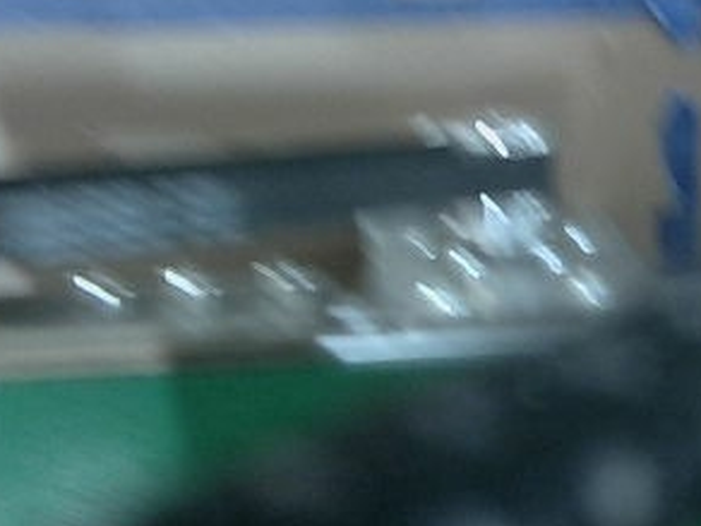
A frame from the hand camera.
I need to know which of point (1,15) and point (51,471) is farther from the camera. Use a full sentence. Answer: Given point (1,15) and point (51,471), the farther one from the lens is point (1,15).
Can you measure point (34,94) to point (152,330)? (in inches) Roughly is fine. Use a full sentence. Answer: Point (34,94) and point (152,330) sit about 3 inches from each other.
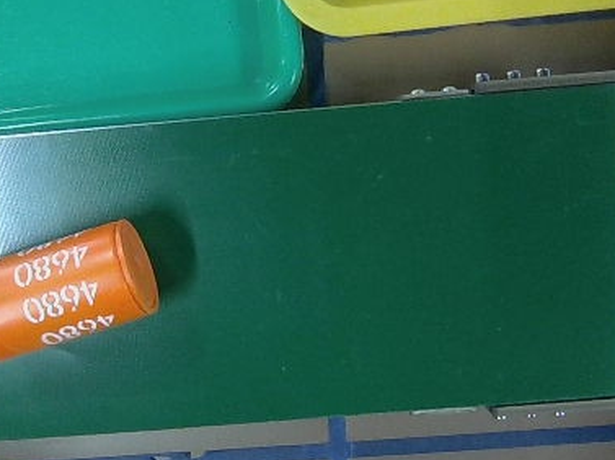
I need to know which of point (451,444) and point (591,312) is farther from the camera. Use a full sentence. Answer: Given point (451,444) and point (591,312), the farther one from the lens is point (451,444).
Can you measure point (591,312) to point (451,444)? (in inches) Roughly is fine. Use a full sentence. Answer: Point (591,312) and point (451,444) sit about 5 inches from each other.
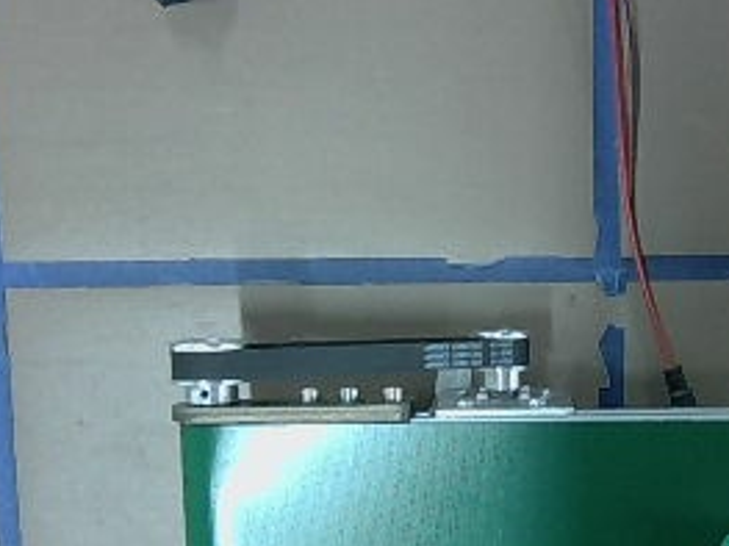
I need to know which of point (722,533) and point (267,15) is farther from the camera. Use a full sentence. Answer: Given point (722,533) and point (267,15), the farther one from the lens is point (267,15).
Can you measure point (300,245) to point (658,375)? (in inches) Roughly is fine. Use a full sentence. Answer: Point (300,245) and point (658,375) sit about 6 inches from each other.
